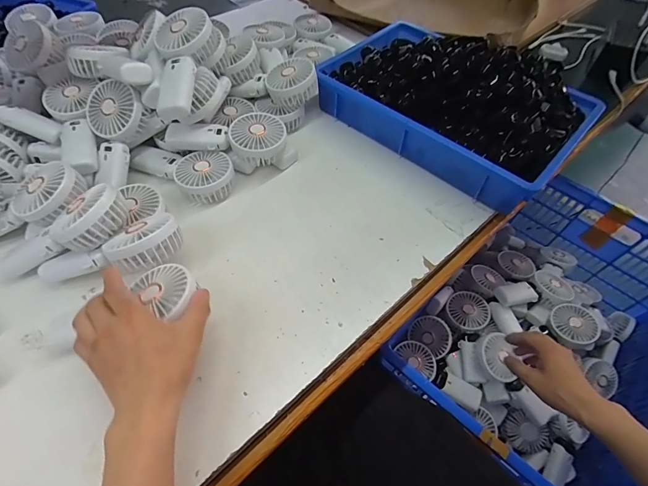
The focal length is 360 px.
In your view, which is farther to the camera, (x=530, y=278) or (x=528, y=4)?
(x=528, y=4)

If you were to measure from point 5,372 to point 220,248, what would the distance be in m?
0.276

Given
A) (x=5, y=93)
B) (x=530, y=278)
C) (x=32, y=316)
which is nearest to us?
(x=32, y=316)

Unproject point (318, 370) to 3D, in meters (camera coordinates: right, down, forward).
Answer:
(-0.007, 0.147, 0.418)

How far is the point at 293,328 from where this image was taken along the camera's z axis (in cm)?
44.9

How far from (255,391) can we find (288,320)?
9.1 cm

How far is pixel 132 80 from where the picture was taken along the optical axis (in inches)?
19.55

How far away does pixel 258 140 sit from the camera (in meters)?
0.557

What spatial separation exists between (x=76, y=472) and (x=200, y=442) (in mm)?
120

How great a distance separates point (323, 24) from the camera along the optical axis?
0.854 metres

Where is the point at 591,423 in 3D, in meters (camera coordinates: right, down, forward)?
(0.340, 0.229, 0.459)

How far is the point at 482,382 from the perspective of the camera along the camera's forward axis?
2.349ft

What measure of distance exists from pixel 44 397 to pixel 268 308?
26.0cm

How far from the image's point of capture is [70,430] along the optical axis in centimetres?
37.7

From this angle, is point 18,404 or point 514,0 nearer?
point 18,404

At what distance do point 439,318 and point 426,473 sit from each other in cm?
32.9

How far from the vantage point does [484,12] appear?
3.235ft

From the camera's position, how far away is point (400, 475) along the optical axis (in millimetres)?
505

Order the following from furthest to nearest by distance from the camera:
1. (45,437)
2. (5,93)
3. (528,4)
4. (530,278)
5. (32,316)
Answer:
1. (528,4)
2. (530,278)
3. (5,93)
4. (32,316)
5. (45,437)

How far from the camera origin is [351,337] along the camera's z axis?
17.36 inches

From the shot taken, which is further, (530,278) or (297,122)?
(530,278)

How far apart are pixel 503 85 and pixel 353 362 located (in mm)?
499

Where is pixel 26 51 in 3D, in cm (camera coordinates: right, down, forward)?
(-49.2, -31.7, 59.7)
